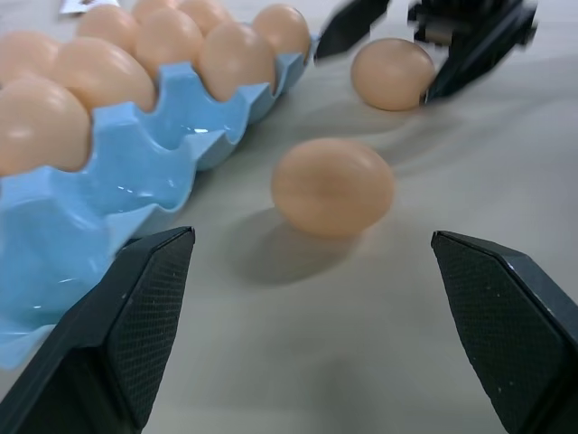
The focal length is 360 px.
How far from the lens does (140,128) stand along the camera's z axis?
0.16 metres

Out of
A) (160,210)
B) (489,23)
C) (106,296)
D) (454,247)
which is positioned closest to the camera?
(106,296)

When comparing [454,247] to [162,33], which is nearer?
[454,247]

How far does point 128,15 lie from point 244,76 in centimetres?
9.1

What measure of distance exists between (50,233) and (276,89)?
0.15 metres

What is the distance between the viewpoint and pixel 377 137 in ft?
0.69

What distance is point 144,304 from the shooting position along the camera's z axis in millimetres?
67

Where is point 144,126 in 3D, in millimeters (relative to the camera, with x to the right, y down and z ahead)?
(-67, -43, 163)

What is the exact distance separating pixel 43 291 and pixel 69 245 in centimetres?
1.9

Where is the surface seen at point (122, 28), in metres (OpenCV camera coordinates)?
(-0.102, -0.117, 0.216)

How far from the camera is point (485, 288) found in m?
0.08

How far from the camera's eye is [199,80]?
0.19 m

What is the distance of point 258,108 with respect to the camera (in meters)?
0.20

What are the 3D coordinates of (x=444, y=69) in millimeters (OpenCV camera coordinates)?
(84, -80, 189)

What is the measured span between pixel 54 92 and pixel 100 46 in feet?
0.14

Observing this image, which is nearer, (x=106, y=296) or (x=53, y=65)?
(x=106, y=296)

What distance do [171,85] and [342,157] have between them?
108 millimetres

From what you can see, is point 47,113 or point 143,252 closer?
point 143,252

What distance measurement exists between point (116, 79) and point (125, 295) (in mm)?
144

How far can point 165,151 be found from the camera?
0.543 ft

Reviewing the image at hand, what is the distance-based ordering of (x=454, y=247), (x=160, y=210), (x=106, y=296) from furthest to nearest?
(x=160, y=210) → (x=454, y=247) → (x=106, y=296)

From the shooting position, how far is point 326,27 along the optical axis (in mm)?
231

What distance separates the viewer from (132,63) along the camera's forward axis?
0.586ft
